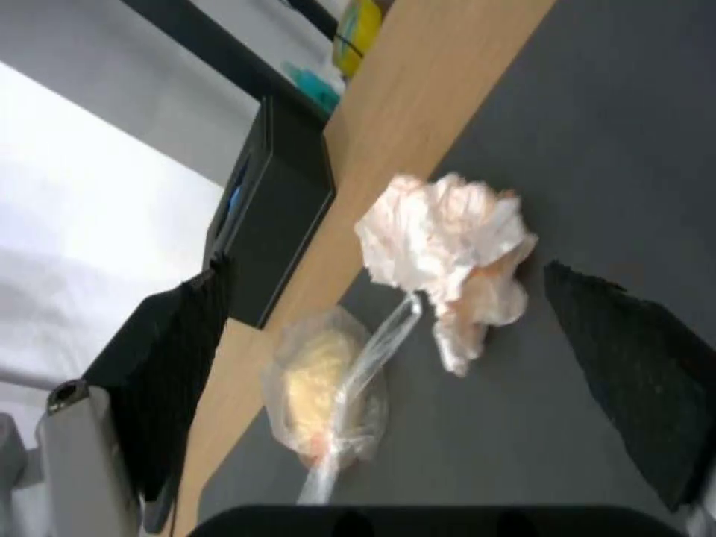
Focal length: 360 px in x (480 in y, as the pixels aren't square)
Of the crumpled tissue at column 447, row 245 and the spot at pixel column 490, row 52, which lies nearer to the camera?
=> the crumpled tissue at column 447, row 245
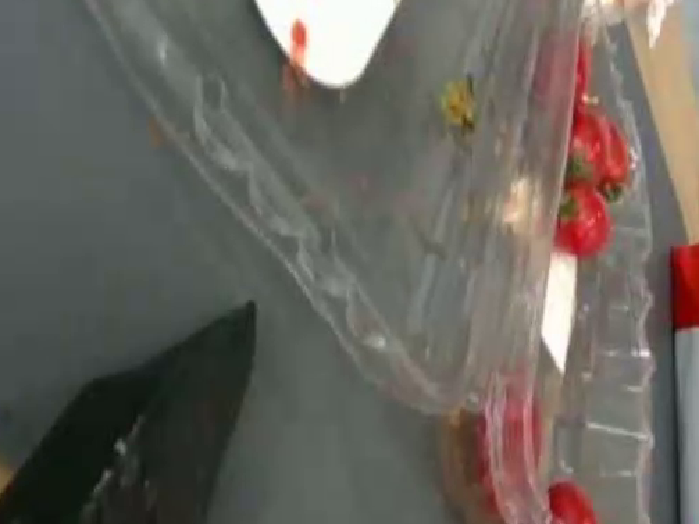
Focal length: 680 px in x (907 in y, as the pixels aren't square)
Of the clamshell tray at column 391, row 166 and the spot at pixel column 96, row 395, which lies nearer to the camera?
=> the spot at pixel column 96, row 395
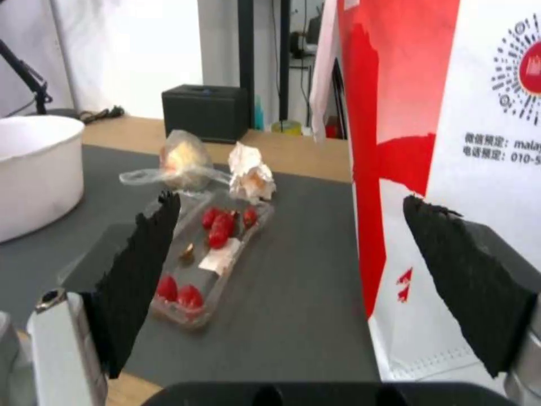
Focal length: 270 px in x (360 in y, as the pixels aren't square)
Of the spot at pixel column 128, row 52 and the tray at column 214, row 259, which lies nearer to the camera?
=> the tray at column 214, row 259
